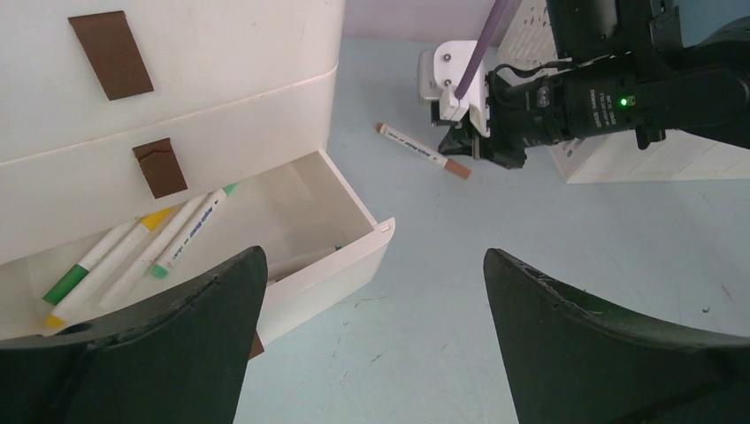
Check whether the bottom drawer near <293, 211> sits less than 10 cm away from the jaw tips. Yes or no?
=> No.
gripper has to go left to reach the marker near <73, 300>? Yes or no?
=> Yes.
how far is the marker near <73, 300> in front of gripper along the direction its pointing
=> The marker near <73, 300>: 4.5 cm.
